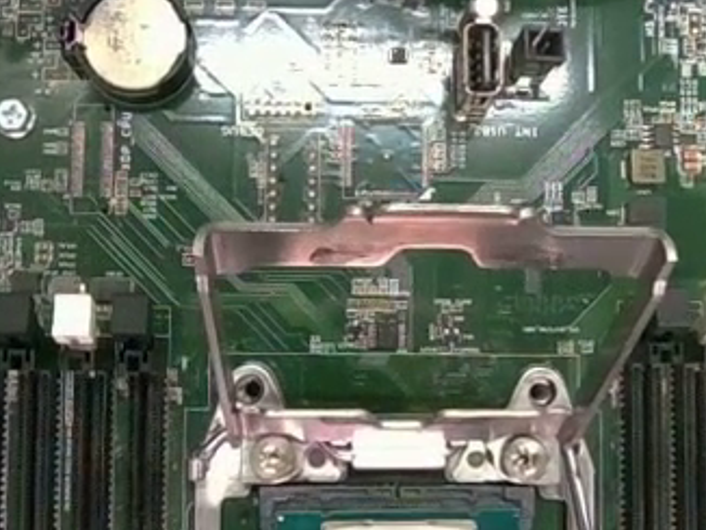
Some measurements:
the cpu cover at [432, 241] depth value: 16.8 cm.
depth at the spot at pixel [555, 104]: 17.2 cm.
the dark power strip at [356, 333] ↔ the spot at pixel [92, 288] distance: Not found.
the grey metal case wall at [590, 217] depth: Not visible.
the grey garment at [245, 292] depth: Not visible.
